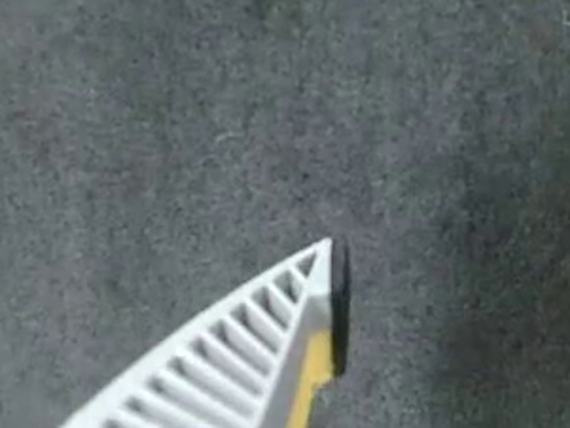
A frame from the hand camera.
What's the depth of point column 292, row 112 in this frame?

15.8 centimeters

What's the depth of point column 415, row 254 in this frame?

15.3 centimeters

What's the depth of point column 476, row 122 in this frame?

15.0 centimeters

